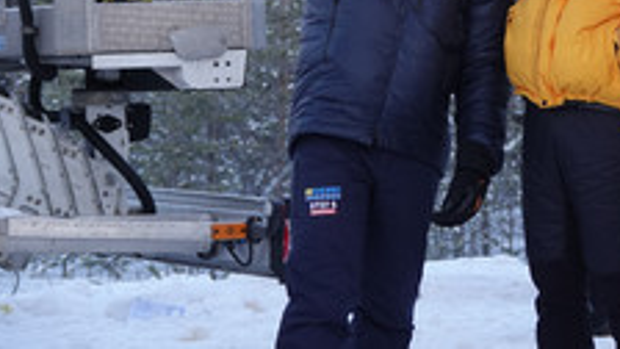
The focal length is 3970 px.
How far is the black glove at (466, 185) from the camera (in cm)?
950.0
